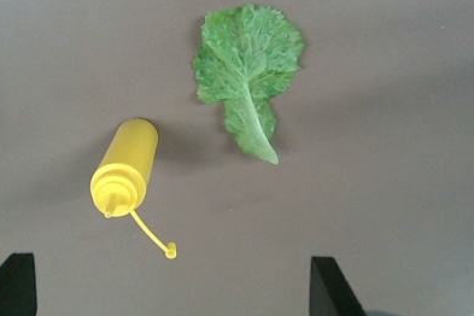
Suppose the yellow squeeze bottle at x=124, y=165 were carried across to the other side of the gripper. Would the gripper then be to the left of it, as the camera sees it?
yes
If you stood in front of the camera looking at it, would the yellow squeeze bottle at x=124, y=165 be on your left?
no
